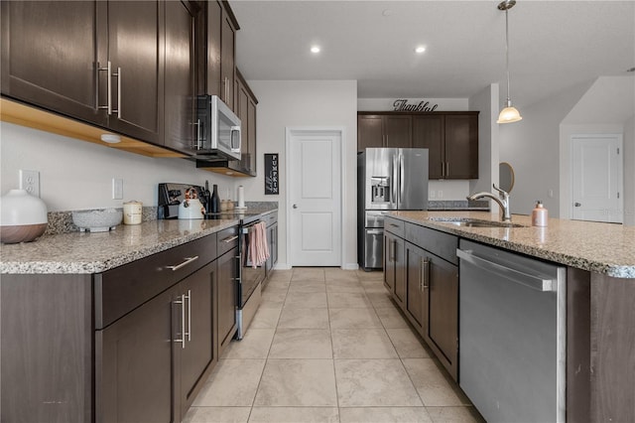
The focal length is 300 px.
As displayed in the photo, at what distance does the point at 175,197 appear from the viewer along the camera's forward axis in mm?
2377

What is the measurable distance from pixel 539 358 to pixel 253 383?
4.48 ft

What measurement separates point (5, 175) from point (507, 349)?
6.40ft

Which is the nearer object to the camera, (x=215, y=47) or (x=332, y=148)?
(x=215, y=47)

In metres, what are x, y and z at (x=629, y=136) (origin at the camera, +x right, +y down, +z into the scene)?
(5.39, -1.29, 5.21)

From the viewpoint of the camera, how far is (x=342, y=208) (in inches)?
174

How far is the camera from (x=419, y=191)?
4.31 metres

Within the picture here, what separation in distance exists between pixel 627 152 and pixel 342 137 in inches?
200

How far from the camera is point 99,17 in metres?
1.13

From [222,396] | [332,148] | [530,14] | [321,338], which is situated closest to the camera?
[222,396]

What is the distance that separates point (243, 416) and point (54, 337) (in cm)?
99

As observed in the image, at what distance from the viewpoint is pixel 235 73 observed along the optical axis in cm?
317

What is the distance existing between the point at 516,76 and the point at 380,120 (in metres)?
2.00

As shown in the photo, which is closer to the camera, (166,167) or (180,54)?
(180,54)

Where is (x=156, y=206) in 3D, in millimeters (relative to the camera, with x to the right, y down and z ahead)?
(-1172, -40, 2191)

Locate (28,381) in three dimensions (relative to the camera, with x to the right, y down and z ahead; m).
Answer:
(-0.71, 0.42, 0.74)

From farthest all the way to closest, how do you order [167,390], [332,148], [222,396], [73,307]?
[332,148], [222,396], [167,390], [73,307]

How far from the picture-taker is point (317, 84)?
4.38 meters

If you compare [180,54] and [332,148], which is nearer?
[180,54]

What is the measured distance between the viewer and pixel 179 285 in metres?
1.18

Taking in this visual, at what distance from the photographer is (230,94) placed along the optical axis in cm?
267

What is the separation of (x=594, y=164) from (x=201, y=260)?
6716 mm

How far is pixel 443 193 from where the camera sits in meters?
5.18
